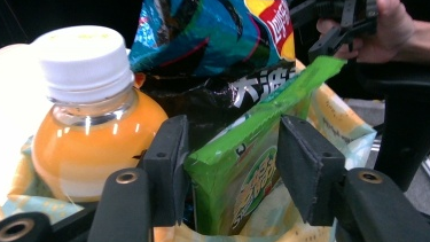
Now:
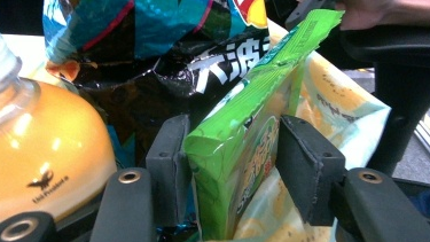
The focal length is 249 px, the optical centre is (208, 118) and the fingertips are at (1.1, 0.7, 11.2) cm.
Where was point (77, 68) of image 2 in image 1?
[143, 78]
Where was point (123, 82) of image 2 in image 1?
[179, 92]
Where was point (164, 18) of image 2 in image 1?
[225, 51]
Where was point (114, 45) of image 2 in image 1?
[181, 65]
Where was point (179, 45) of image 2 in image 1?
[228, 69]
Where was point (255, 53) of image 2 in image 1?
[282, 79]
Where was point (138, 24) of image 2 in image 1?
[206, 54]
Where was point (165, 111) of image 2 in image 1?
[204, 118]
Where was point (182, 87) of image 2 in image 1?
[224, 101]
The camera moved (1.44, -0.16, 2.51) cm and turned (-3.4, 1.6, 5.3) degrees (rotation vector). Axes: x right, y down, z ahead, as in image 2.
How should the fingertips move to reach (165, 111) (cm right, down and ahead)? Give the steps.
In image 1: (204, 118)
Lens distortion: small
Without the rotation = (204, 118) rotated by (3.4, -1.6, -5.3) degrees = (196, 104)
Parallax in x = 196 - 165 = 31 px
Pixels from centre = 196 - 208 = -12 px
Depth = (focal length × move right - pixels from centre × move ahead) / parallax = (249 × 1.44 - (-12) × 2.51) / 31 = (358.56 - (-30.12)) / 31 = 388.68 / 31 = 12.5 cm
Right of the camera = (x - centre x) × depth / focal length = (165 - 208) × 12.5 / 249 = -2.2 cm
Down from the camera = (y - centre y) × depth / focal length = (111 - 118) × 12.5 / 249 = -0.4 cm
From the fingertips = (right, down, depth) - fingertips = (-2.2, -0.4, 12.5) - (1.1, 0.7, 11.2) = (-3.3, -1.1, 1.3) cm
Would the fingertips close on that exact spot? maybe
